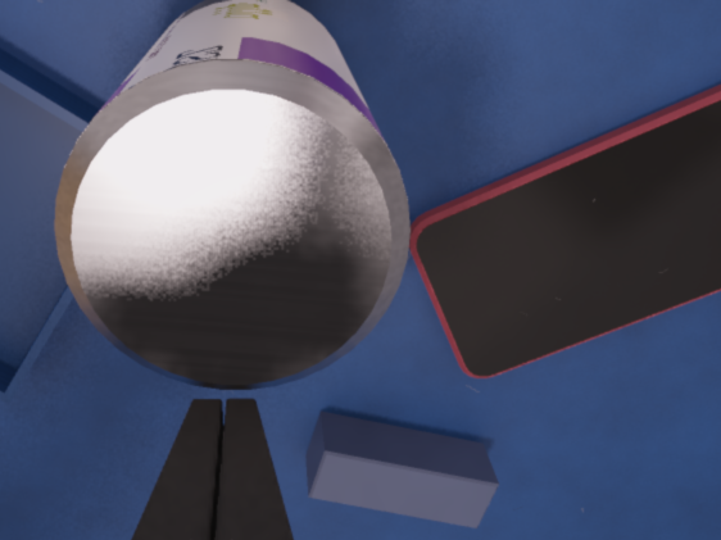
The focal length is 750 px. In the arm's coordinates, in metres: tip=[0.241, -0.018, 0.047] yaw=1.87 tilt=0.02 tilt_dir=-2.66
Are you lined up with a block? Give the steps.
Block: at (399, 470)
Spot straight below the gripper: (240, 238)
Offset right in the image ~ 0.059 m
Offset up in the image ~ -0.083 m
Image right, in the arm's axes = (cos(yaw), sin(yaw)) = (cos(1.87), sin(1.87)) = (-0.295, 0.956)
Image up, in the arm's axes = (-sin(yaw), cos(yaw)) = (-0.956, -0.295)
Move = offset right * image right + offset up * image up = 0.059 * (-0.295, 0.956) + (-0.083) * (-0.956, -0.295) = (0.062, 0.081) m
New position = tip + move = (0.241, -0.018) + (0.062, 0.081) = (0.303, 0.063) m
Distance to move = sqrt(0.062**2 + 0.081**2) = 0.102 m
Lined up (within 0.02 m)? 0.102 >= 0.02, so no
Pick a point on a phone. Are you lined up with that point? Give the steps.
Phone: at (625, 223)
Spot straight below the gripper: (240, 238)
Offset right in the image ~ 0.131 m
Offset up in the image ~ 0.009 m
Image right, in the arm's axes = (cos(yaw), sin(yaw)) = (cos(1.87), sin(1.87)) = (-0.295, 0.956)
Image up, in the arm's axes = (-sin(yaw), cos(yaw)) = (-0.956, -0.295)
Move = offset right * image right + offset up * image up = 0.131 * (-0.295, 0.956) + 0.009 * (-0.956, -0.295) = (-0.047, 0.123) m
New position = tip + move = (0.241, -0.018) + (-0.047, 0.123) = (0.194, 0.105) m
Distance to move = sqrt((-0.047)**2 + 0.123**2) = 0.132 m
Lined up (within 0.02 m)? 0.132 >= 0.02, so no
